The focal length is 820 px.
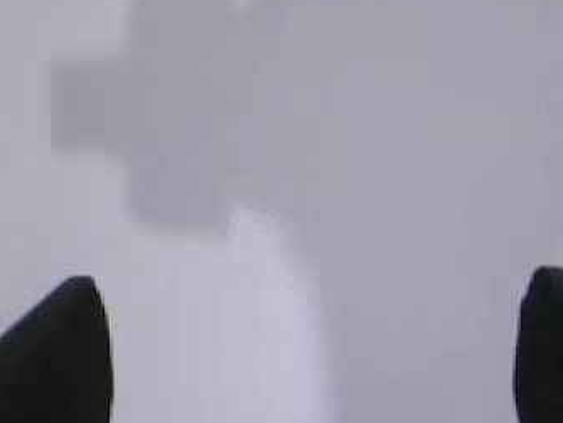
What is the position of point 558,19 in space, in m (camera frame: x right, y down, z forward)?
(0.049, -0.034, 0.142)

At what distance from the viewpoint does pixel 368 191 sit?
0.475 feet

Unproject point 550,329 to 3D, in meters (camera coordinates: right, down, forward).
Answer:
(0.034, 0.015, 0.105)

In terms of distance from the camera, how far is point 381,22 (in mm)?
146

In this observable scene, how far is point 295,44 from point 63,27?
0.142 ft

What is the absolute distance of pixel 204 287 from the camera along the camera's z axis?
0.148 m

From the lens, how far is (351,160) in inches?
5.71

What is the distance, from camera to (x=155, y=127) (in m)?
0.150

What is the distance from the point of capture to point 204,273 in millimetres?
148

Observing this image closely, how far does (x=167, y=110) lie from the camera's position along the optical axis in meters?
0.150

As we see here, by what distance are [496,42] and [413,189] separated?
30 millimetres

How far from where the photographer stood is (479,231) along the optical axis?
0.468ft

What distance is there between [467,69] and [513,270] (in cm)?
3.6

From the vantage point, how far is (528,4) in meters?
0.143

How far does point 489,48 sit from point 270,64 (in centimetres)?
3.9

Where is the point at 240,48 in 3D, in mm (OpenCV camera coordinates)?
(-7, -30, 148)

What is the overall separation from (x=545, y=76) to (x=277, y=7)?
49 millimetres

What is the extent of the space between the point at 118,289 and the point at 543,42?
87 mm
